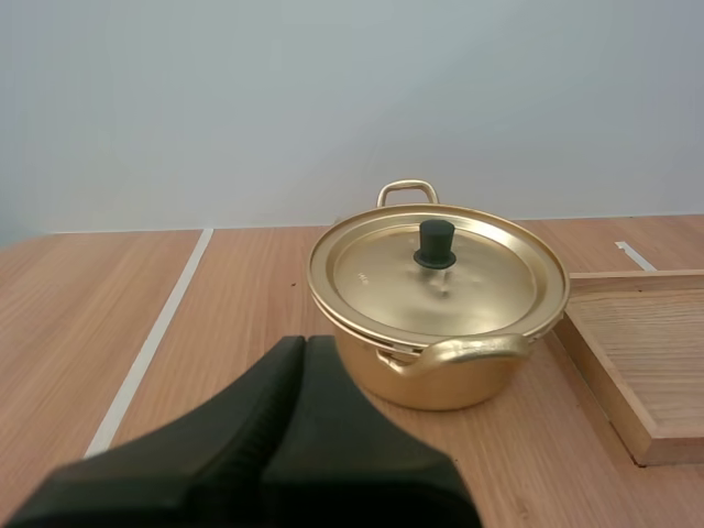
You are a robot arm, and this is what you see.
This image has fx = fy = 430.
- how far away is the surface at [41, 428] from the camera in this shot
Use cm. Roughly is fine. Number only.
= 27
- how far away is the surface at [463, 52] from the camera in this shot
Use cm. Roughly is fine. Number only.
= 40
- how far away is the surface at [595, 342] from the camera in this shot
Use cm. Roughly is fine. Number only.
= 29
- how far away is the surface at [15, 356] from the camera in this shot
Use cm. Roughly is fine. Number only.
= 32
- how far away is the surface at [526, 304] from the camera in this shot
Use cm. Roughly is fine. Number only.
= 26
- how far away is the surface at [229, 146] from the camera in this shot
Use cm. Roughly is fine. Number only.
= 44
